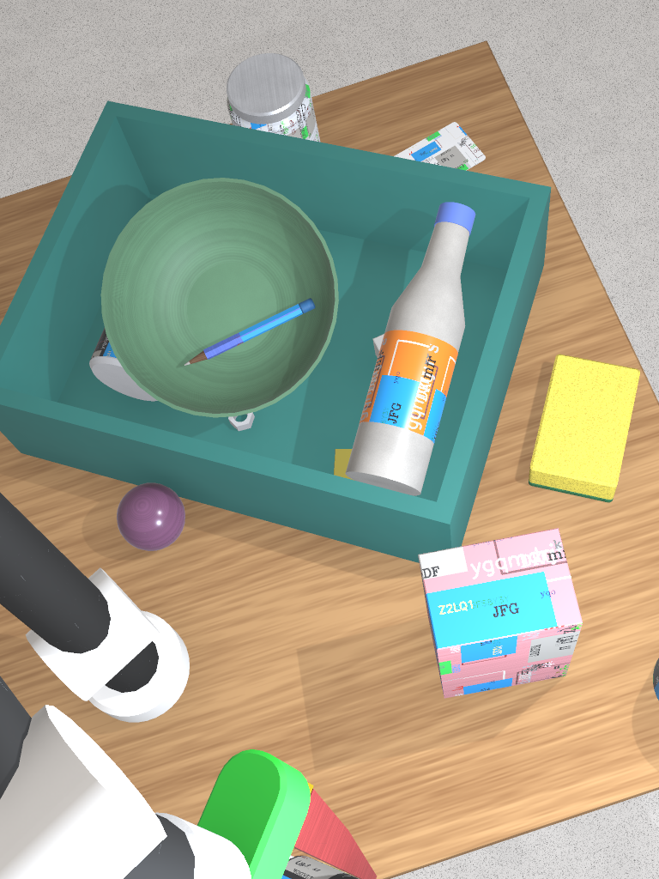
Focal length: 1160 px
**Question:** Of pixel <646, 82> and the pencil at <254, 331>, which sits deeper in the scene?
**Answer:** pixel <646, 82>

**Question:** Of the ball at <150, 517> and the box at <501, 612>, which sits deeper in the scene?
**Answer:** ball

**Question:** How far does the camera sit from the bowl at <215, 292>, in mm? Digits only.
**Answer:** 995

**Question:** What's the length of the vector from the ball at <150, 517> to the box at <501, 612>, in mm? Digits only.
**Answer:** 317

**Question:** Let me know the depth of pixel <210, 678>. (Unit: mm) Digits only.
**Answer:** 936

